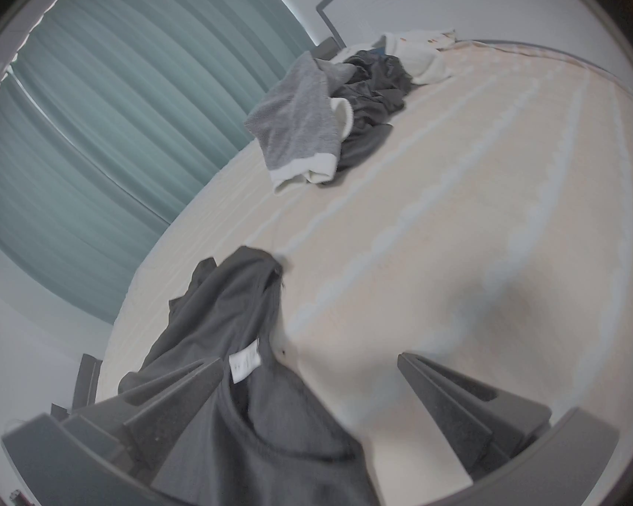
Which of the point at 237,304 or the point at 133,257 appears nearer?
the point at 237,304

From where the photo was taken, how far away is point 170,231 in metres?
0.855

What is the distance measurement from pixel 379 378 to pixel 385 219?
115mm

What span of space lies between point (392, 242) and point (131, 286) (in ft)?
4.467

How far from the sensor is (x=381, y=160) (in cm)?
20.2

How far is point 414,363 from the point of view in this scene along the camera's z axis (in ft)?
0.249

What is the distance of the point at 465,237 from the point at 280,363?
5.88 inches

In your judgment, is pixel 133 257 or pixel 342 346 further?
pixel 133 257

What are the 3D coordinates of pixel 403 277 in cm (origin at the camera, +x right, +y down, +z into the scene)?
(5.6, 1.5, 11.8)

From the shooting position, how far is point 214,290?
0.178 m

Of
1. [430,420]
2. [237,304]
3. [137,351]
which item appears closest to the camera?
[430,420]

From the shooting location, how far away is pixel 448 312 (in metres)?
0.091

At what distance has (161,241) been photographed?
857 millimetres

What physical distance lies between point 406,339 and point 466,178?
0.136 m

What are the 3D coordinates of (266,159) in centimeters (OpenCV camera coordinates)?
(-8.3, -15.8, 30.2)

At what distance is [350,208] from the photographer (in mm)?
183

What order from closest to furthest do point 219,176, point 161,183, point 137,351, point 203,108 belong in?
point 137,351, point 219,176, point 203,108, point 161,183

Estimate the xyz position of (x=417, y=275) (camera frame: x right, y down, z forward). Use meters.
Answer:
(0.064, 0.013, 0.113)

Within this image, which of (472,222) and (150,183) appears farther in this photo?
(150,183)

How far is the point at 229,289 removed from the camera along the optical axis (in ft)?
0.575

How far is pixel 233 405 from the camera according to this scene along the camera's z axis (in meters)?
0.105

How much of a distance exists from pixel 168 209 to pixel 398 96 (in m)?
1.610

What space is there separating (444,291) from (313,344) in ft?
0.293
